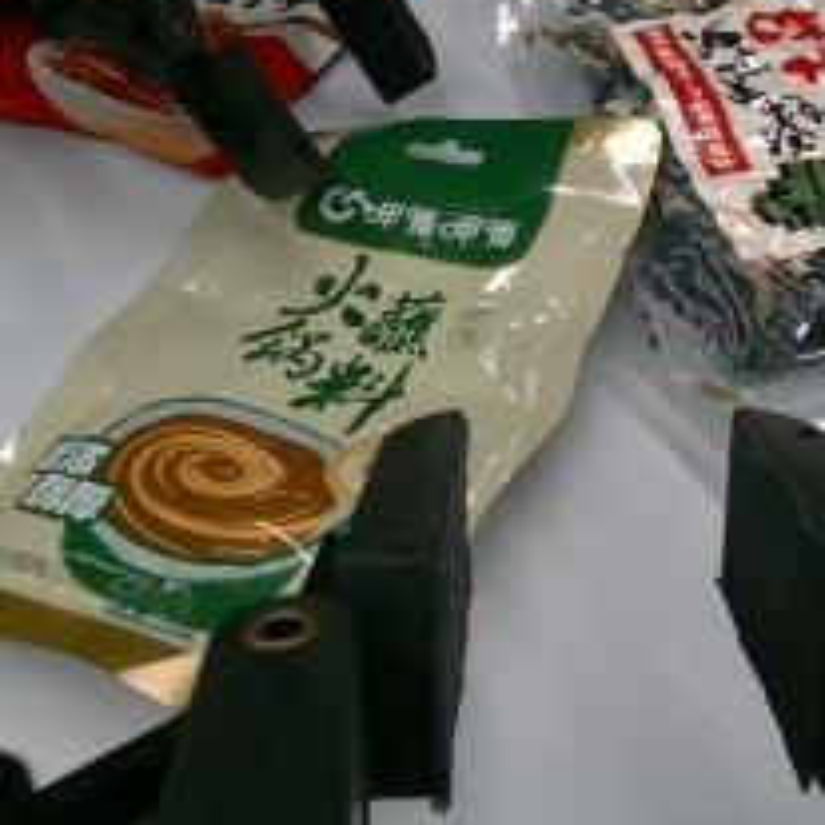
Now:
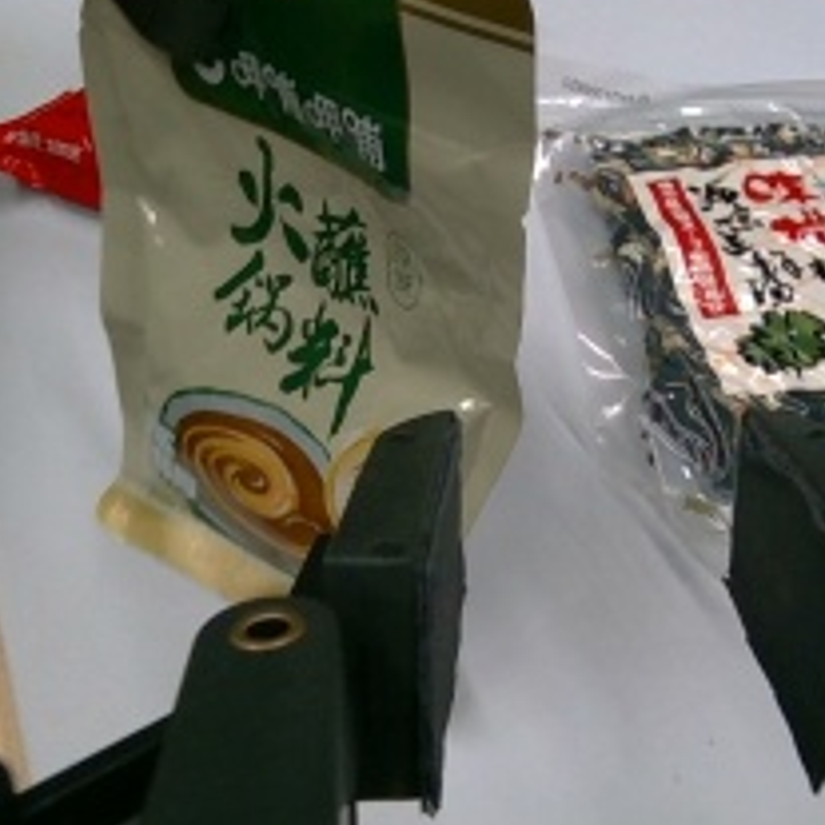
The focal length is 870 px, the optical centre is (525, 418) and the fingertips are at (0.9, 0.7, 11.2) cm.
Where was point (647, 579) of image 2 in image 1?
[663, 489]
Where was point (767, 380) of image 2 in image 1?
[791, 241]
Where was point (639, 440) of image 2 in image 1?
[639, 321]
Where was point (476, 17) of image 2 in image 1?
out of view
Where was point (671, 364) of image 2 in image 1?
[673, 230]
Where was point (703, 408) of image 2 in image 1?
[715, 277]
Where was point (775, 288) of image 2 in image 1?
[792, 137]
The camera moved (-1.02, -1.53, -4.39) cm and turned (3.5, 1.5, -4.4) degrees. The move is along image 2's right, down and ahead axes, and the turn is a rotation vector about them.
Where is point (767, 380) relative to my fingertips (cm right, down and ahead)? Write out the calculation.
Same point in image 1: (791, 241)
Lens distortion: small
Corrected for the turn = (791, 241) rotated by (-3.5, -1.5, 4.4) degrees = (774, 316)
Shift in y = 316 - 380 = -64 px
Pixels from centre = 316 - 418 = -102 px
Depth = (focal length × move down - pixels from centre × move ahead) / shift = (870 × (-1.53) - (-102) × (-4.39)) / (-64) = (-1331.1 - 447.78) / (-64) = -1778.88 / (-64) = 27.8 cm
Right of the camera = (x - centre x) × depth / focal length = (767 - 525) × 27.8 / 870 = 7.7 cm
Down from the camera = (y - centre y) × depth / focal length = (380 - 418) × 27.8 / 870 = -1.2 cm
Offset = (right, down, depth) - fingertips = (7.7, -1.2, 27.8) - (0.9, 0.7, 11.2) = (6.8, -1.9, 16.6) cm
Would the fingertips close on that exact spot? no
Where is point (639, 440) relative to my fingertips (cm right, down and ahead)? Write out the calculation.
Same point in image 1: (639, 321)
Lens distortion: small
Corrected for the turn = (639, 321) rotated by (-3.5, -1.5, 4.4) degrees = (620, 383)
Shift in y = 383 - 440 = -57 px
Pixels from centre = 383 - 418 = -35 px
Depth = (focal length × move down - pixels from centre × move ahead) / shift = (870 × (-1.53) - (-35) × (-4.39)) / (-57) = (-1331.1 - 153.65) / (-57) = -1484.75 / (-57) = 26.0 cm
Right of the camera = (x - centre x) × depth / focal length = (639 - 525) × 26.0 / 870 = 3.4 cm
Down from the camera = (y - centre y) × depth / focal length = (440 - 418) × 26.0 / 870 = 0.7 cm
Offset = (right, down, depth) - fingertips = (3.4, 0.7, 26.0) - (0.9, 0.7, 11.2) = (2.5, 0.0, 14.8) cm
Would the fingertips close on that exact spot? no
